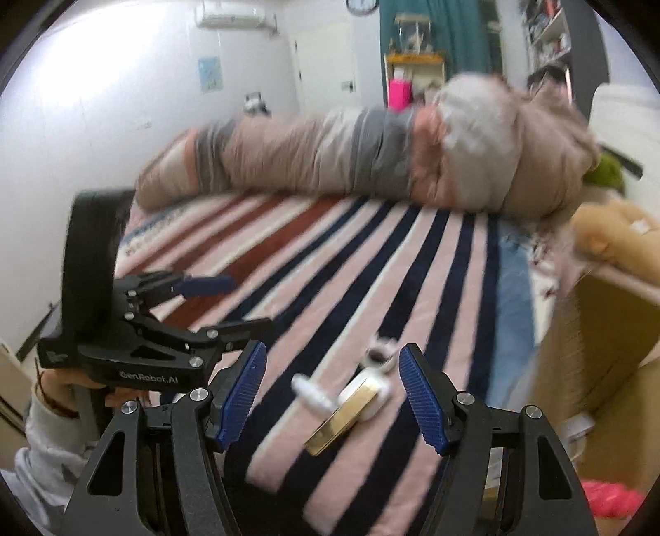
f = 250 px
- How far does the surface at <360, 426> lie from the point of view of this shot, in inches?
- about 9.0 in
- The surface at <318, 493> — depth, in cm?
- about 17.4 cm
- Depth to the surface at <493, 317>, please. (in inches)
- about 12.2 in
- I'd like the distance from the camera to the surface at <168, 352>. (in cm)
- about 11.2 cm
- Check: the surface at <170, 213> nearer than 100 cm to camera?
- yes
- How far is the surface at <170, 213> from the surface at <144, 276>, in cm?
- about 73.3 cm
